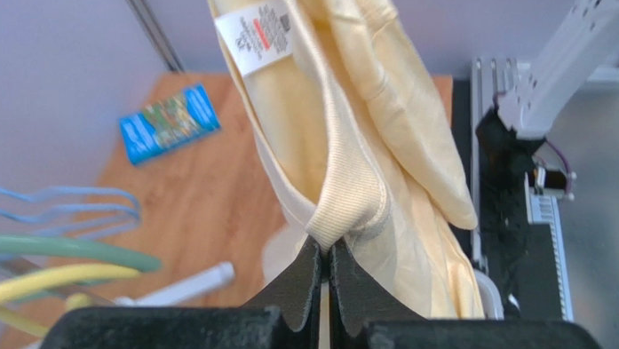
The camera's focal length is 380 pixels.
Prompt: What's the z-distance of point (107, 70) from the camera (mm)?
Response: Around 831 millimeters

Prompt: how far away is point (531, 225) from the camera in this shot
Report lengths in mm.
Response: Around 574 millimeters

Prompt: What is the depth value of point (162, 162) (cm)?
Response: Around 81.4 centimeters

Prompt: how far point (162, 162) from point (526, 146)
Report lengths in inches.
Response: Around 26.5 inches

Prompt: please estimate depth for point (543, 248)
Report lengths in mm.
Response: Around 549 millimeters

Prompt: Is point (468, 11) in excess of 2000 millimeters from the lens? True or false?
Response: False

